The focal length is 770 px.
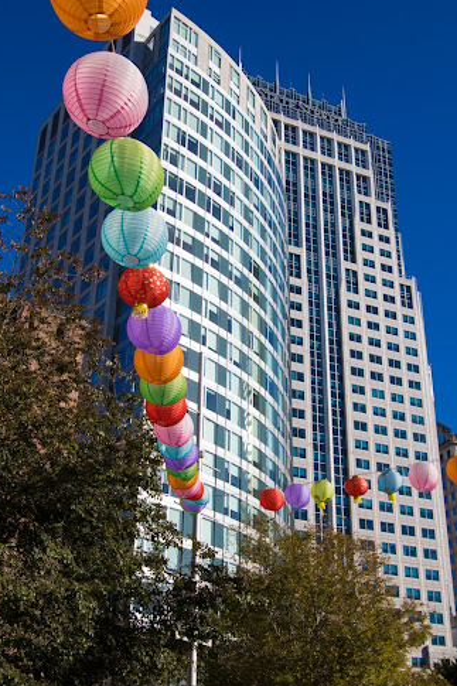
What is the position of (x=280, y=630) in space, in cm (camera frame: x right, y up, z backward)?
(168, -920, -2486)

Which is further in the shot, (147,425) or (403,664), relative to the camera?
(403,664)

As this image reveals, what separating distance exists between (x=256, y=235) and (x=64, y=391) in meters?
49.8

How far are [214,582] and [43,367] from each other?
610 centimetres

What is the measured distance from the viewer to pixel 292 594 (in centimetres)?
2452

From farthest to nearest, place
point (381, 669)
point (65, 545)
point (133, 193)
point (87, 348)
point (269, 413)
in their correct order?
point (269, 413), point (381, 669), point (87, 348), point (65, 545), point (133, 193)

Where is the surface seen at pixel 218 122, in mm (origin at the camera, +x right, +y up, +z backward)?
(-804, 17907, -62773)

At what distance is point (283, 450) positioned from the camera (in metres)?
63.0

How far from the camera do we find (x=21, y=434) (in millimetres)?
14845

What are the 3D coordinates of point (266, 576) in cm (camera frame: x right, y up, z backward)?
(127, -776, -2579)

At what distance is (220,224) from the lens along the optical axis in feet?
194

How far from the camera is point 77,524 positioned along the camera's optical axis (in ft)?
49.1

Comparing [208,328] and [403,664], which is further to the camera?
[208,328]

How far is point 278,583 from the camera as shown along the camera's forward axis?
981 inches

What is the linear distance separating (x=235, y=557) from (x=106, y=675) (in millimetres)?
33220

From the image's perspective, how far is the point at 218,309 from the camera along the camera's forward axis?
55.7 metres

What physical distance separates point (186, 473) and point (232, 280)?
39.1 meters

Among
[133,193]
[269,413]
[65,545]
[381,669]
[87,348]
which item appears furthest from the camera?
[269,413]

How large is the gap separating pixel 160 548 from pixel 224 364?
117ft

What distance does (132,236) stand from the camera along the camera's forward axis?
13.4 m

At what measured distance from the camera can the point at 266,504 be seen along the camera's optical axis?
2816 cm

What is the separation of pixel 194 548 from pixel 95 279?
714cm
